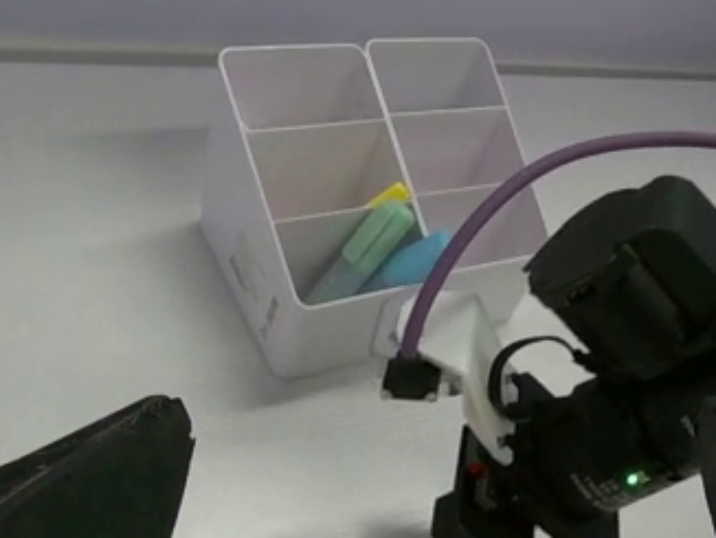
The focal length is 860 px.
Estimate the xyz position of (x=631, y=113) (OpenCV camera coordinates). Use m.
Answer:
(0.276, -0.157, 0.848)

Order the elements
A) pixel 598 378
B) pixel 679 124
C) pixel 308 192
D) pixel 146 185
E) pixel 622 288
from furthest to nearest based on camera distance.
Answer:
pixel 679 124, pixel 146 185, pixel 308 192, pixel 598 378, pixel 622 288

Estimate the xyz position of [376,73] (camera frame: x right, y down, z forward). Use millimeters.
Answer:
(14, -127, 574)

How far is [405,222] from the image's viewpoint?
505 mm

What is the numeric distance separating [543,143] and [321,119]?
10.66 inches

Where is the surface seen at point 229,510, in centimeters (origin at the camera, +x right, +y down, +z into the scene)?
(-6.7, 12.8, 46.1)

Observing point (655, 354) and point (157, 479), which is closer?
point (157, 479)

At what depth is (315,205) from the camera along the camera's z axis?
1.868 feet

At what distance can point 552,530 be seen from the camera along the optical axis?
365 mm

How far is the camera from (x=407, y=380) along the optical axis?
358 mm

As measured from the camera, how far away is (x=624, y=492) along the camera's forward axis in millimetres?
341

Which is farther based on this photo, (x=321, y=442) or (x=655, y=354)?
(x=321, y=442)

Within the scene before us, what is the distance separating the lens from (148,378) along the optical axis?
1.658ft

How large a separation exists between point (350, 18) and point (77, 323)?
393 millimetres

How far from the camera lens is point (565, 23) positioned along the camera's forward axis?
0.861m

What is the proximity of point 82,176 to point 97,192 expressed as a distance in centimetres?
1.7

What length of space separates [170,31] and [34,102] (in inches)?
5.62

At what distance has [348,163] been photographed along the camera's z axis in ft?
1.811

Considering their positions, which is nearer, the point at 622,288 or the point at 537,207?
the point at 622,288

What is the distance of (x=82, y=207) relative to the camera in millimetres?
584

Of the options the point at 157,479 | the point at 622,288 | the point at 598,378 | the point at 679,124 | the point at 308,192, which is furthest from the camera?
the point at 679,124

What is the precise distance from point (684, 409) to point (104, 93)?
502mm

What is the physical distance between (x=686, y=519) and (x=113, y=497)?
48.4 cm
